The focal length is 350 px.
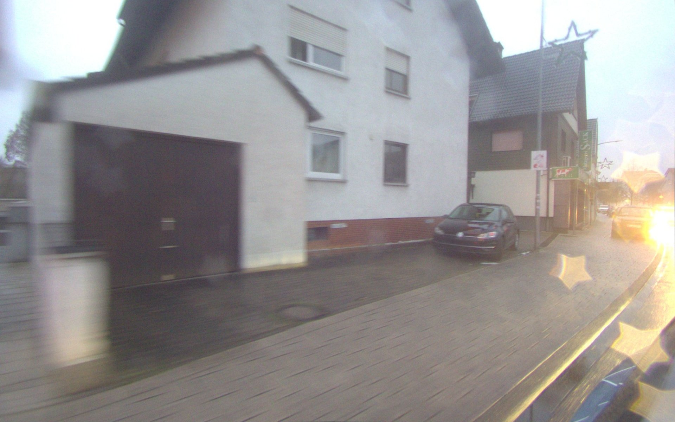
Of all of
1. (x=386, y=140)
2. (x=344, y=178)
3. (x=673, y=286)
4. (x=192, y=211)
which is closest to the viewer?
(x=192, y=211)

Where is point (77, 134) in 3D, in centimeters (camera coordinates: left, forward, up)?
(349, 476, 95)

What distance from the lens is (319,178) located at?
363 inches

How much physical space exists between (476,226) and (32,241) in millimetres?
8611

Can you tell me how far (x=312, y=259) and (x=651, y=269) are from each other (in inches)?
326

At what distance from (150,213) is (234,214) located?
1407 mm

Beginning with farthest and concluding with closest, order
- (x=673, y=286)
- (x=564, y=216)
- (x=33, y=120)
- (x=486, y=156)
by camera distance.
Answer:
(x=486, y=156) > (x=564, y=216) > (x=673, y=286) > (x=33, y=120)

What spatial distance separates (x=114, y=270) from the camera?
5059 mm

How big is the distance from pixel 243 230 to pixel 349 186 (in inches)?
166

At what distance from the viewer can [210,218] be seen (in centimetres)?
606

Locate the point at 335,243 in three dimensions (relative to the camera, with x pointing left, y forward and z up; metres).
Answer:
(-0.08, 9.63, -0.96)

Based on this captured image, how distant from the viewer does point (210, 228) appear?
20.0 feet

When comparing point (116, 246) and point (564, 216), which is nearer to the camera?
point (116, 246)

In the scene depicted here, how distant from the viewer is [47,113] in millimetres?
4433

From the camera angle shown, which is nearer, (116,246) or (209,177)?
(116,246)

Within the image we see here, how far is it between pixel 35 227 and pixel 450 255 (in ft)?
27.9

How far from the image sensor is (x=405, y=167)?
38.1ft

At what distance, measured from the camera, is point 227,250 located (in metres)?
6.30

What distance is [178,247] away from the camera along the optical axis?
5673 millimetres

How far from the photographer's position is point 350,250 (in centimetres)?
942

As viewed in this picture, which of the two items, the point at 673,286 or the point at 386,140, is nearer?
the point at 673,286

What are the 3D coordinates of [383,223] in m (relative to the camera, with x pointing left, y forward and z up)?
(-1.58, 10.87, -0.51)

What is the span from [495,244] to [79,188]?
8.49m
